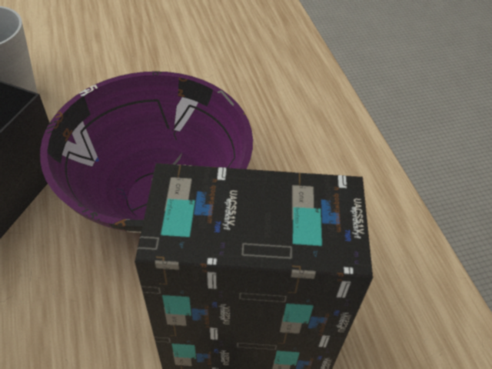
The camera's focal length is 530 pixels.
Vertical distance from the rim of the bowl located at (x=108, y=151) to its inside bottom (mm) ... 68 mm
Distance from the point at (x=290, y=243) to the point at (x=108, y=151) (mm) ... 246 mm
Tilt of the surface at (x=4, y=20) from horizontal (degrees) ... 85 deg
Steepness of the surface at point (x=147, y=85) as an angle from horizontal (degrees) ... 70 deg
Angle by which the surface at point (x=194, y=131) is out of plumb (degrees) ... 36 deg
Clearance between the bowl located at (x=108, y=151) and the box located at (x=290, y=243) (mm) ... 24 mm
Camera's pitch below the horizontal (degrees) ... 51 deg
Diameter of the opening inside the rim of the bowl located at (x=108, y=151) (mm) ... 141 mm
